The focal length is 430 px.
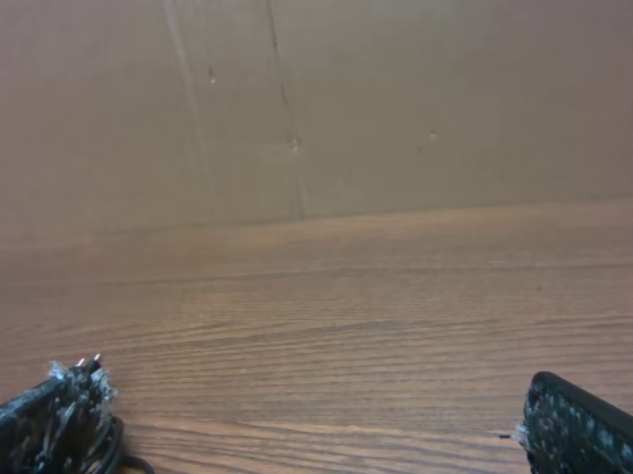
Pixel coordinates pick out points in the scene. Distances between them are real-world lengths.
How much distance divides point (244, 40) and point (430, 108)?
0.262 m

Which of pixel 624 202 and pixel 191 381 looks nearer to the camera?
pixel 191 381

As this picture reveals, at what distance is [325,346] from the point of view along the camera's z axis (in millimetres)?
386

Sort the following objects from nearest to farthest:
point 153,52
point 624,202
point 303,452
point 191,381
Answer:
point 303,452, point 191,381, point 624,202, point 153,52

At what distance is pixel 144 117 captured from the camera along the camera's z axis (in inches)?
25.11

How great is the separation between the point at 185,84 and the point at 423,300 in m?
0.444

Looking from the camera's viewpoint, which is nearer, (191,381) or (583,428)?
(583,428)

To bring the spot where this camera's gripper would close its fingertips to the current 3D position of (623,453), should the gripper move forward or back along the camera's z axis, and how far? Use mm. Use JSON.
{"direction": "back", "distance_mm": 29}

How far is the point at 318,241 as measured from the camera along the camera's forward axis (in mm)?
580

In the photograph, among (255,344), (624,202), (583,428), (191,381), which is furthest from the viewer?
(624,202)

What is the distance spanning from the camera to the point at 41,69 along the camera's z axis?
634 mm

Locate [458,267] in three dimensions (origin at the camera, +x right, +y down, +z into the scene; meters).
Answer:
(0.155, 0.034, 0.467)

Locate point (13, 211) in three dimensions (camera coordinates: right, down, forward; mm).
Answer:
(-541, -46, 760)

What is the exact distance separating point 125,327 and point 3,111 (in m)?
0.465

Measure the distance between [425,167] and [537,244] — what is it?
18.1 cm

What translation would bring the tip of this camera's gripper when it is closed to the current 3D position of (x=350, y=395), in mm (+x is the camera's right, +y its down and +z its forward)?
(26, 88, 235)

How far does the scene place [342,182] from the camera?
624 mm

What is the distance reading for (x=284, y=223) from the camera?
65.7 centimetres

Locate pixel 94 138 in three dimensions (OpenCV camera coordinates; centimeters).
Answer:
(-34.8, -15.4, 66.8)

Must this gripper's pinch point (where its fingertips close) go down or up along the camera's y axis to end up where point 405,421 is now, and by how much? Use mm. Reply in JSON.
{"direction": "down", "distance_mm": 96}

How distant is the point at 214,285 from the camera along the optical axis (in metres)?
0.520

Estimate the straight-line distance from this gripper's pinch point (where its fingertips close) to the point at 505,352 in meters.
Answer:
0.299

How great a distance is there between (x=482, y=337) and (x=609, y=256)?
0.637 ft

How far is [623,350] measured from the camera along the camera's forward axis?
1.065 feet

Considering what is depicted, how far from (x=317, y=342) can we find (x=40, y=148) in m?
0.593

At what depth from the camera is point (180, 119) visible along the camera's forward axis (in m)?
0.629

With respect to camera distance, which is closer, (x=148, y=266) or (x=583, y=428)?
(x=583, y=428)
